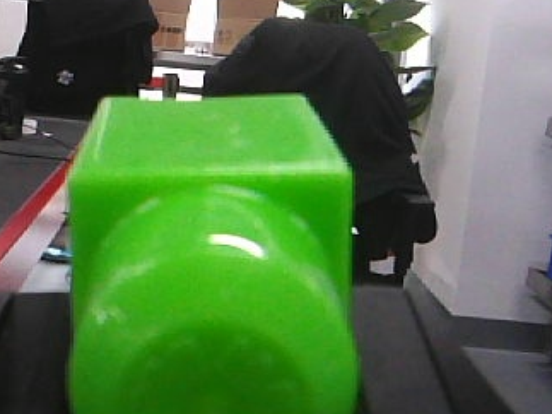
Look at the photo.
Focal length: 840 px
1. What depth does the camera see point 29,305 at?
Roughly 10.6 centimetres.
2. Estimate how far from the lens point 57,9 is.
Its depth is about 227.9 centimetres.
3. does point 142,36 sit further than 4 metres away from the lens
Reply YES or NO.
NO
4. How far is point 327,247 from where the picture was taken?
Approximately 9.1 centimetres.
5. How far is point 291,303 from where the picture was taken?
Roughly 8.1 centimetres.
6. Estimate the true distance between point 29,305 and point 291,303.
I get 4.1 centimetres.
